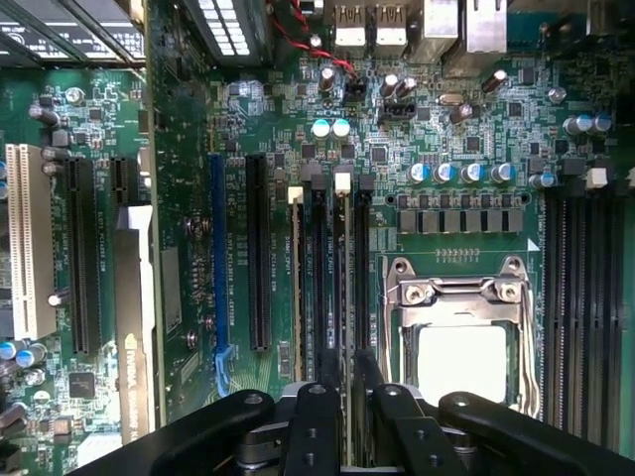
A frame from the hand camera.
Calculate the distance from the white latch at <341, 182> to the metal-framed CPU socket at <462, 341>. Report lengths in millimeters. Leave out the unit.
95
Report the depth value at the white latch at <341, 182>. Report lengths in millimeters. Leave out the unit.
168
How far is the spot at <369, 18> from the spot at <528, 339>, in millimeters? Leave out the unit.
168
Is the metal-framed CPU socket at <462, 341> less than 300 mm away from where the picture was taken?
yes
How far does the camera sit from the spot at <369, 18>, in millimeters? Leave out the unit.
170
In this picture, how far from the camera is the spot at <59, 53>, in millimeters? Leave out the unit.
171
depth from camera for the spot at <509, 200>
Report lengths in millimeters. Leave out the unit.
189
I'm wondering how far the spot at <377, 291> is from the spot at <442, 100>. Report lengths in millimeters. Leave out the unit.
96
